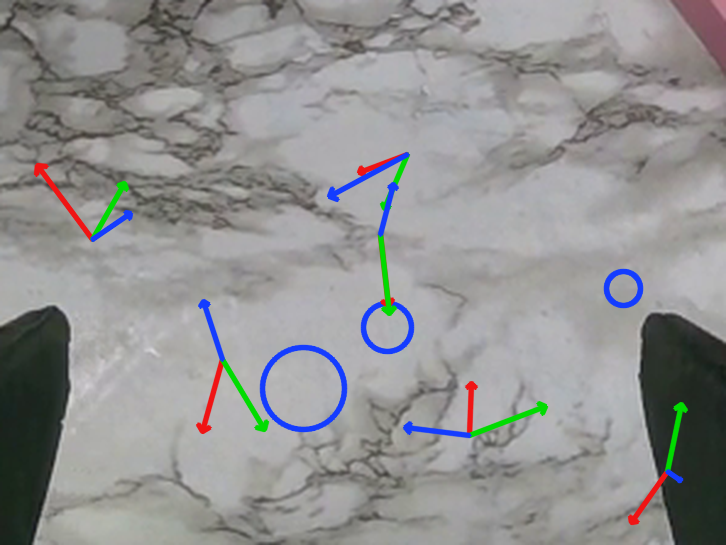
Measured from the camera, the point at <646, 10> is 14.0 in away.
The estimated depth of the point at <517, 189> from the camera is 13.3 in.
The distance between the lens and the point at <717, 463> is 4.5 in.
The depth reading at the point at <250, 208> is 12.9 in.
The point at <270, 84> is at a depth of 13.2 in.
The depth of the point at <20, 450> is 5.2 in.
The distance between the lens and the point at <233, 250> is 12.8 in.
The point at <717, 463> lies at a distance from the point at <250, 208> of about 9.1 in.
